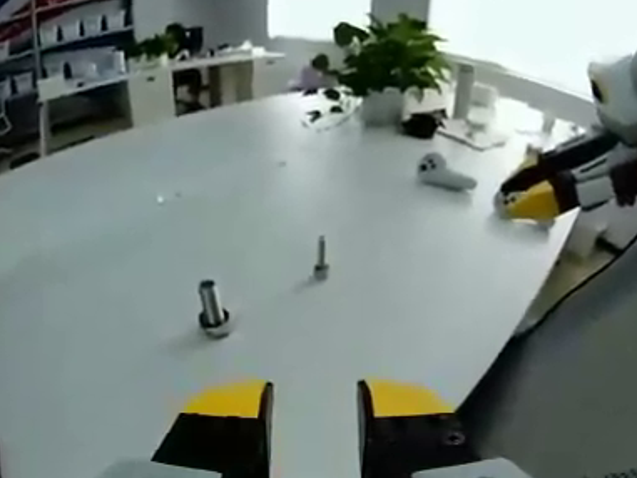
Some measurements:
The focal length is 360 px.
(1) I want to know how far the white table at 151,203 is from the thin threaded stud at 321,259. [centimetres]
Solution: 37.5 centimetres.
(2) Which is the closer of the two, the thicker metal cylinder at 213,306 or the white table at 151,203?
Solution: The thicker metal cylinder.
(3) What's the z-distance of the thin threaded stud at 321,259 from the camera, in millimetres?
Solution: 446 millimetres.
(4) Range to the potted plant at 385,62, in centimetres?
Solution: 92.0 centimetres.
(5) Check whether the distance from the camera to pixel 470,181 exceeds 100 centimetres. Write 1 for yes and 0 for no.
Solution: 0
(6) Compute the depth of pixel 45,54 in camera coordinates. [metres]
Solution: 3.474 metres.
